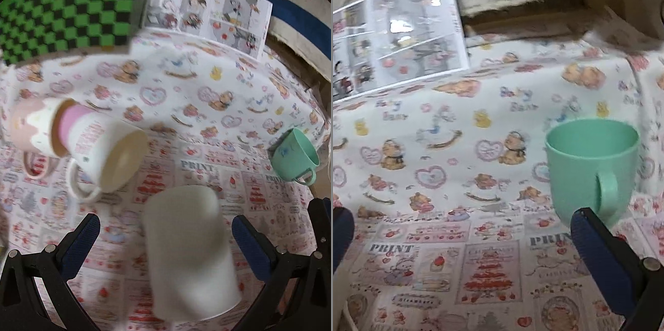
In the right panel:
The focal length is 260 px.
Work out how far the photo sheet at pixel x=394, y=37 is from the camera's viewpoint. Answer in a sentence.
The photo sheet at pixel x=394, y=37 is at a depth of 30.7 cm.
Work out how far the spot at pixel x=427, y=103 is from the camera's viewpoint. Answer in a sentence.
The spot at pixel x=427, y=103 is at a depth of 24.2 cm.
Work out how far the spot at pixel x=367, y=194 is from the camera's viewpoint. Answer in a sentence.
The spot at pixel x=367, y=194 is at a depth of 29.5 cm.
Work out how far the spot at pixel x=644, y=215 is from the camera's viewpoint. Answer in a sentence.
The spot at pixel x=644, y=215 is at a depth of 24.0 cm.
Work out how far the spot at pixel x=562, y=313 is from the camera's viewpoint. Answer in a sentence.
The spot at pixel x=562, y=313 is at a depth of 16.6 cm.
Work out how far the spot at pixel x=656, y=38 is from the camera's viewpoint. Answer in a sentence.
The spot at pixel x=656, y=38 is at a depth of 28.6 cm.
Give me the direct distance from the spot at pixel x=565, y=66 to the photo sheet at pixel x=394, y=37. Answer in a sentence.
The distance separating the spot at pixel x=565, y=66 and the photo sheet at pixel x=394, y=37 is roughly 23.8 cm.
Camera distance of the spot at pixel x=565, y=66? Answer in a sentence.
The camera sees the spot at pixel x=565, y=66 at a depth of 23.9 cm.
